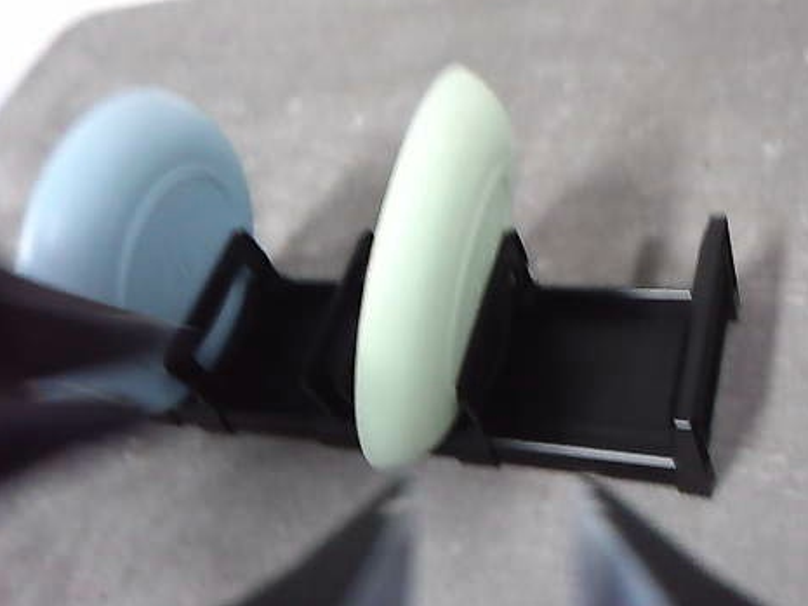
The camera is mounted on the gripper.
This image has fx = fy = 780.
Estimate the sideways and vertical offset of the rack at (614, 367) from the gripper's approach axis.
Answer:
Right: 6.7 cm; down: 10.1 cm.
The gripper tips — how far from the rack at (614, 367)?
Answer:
About 32.9 cm.
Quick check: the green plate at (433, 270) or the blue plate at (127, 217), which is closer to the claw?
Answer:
The green plate.
